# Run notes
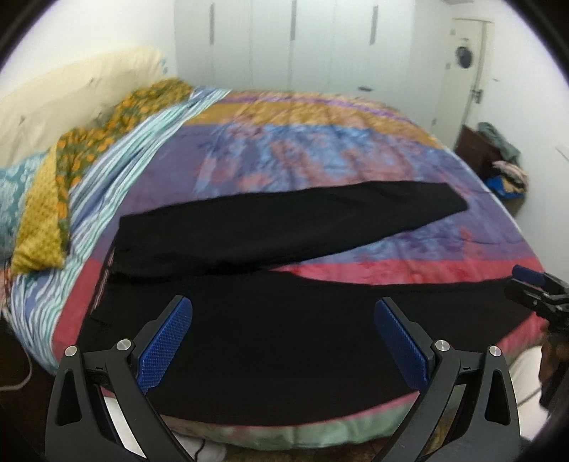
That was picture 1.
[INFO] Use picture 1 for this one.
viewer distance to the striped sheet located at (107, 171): 49.3 cm
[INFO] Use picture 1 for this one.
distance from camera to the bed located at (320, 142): 68.6 cm
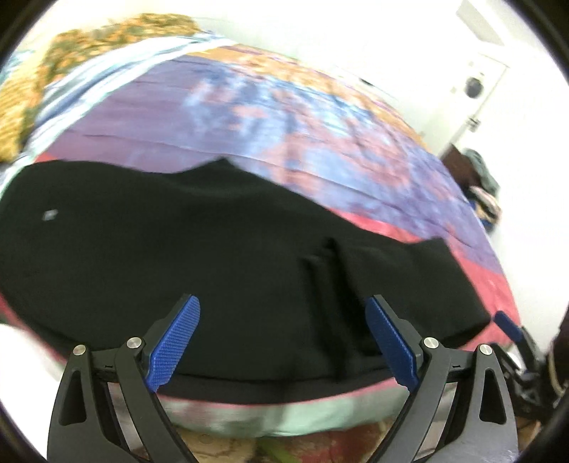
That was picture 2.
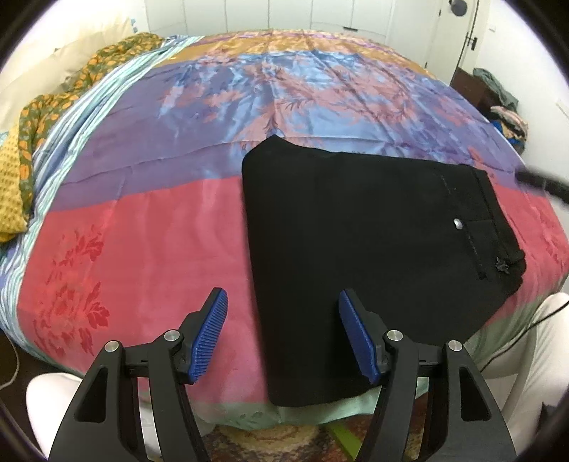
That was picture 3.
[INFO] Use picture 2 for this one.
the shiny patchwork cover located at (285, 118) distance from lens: 44.7 cm
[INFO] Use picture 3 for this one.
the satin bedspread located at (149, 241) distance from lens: 21.0 cm
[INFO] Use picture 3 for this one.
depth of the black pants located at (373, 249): 17.8 cm
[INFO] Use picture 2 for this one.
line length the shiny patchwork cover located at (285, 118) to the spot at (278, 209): 30.4 cm
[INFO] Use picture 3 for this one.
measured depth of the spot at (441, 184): 22.5 cm
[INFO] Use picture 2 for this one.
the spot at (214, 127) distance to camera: 34.0 cm
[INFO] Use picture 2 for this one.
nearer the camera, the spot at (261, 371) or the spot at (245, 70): the spot at (261, 371)
